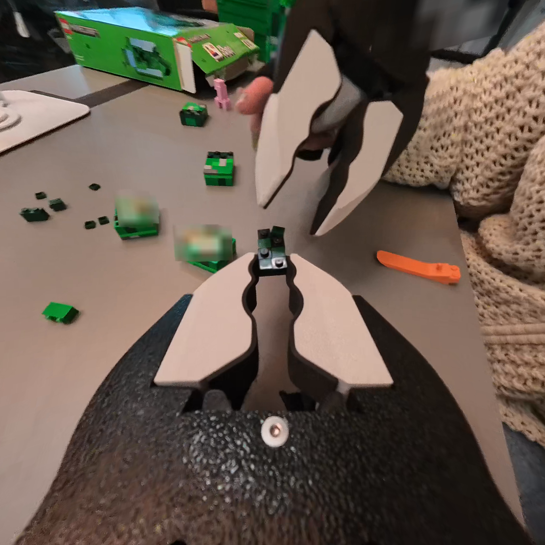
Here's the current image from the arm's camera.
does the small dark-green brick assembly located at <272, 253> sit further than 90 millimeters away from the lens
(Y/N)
Y.

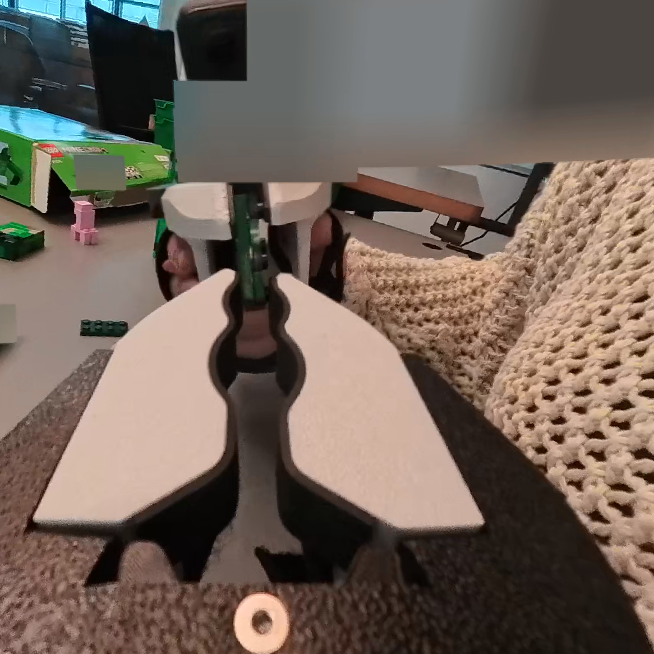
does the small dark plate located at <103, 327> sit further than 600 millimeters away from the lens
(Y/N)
N.

